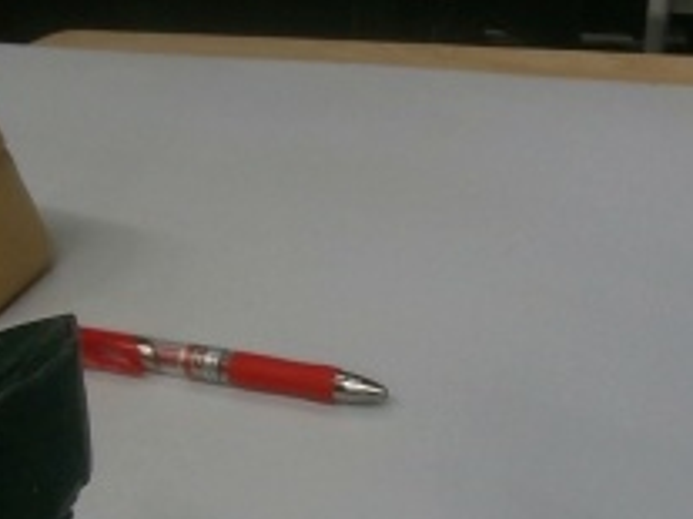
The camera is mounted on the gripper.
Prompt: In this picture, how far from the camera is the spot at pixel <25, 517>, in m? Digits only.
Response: 0.073

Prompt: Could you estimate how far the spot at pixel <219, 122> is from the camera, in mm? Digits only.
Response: 445

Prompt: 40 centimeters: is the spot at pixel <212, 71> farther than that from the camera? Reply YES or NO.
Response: YES

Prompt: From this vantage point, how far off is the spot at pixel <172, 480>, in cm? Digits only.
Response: 21.7

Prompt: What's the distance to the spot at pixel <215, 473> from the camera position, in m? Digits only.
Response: 0.217

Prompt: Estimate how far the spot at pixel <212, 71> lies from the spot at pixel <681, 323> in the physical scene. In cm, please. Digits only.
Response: 38.4

